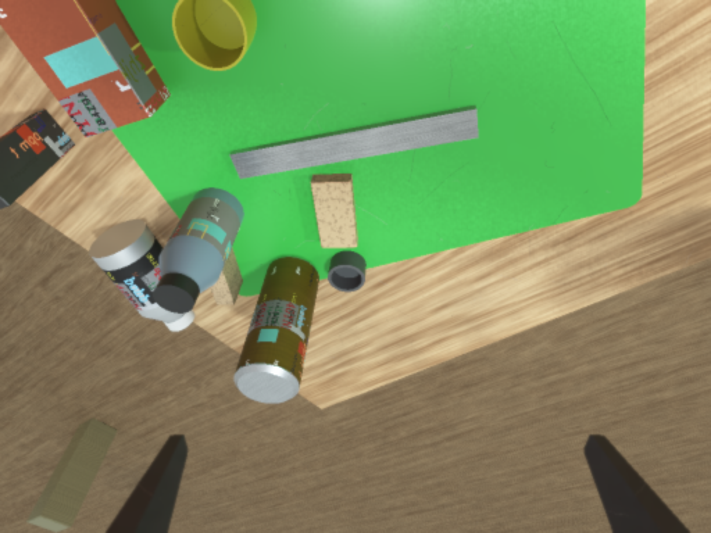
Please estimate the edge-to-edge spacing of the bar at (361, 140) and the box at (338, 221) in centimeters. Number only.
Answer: 1.1
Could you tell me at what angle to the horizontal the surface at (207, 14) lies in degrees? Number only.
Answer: 0
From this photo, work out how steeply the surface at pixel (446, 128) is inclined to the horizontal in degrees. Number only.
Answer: 0
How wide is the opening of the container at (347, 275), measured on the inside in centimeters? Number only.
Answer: 2.9
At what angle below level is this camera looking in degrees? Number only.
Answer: 47
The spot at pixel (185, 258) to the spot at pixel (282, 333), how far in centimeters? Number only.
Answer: 9.7
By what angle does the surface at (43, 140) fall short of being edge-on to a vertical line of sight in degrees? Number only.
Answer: 0
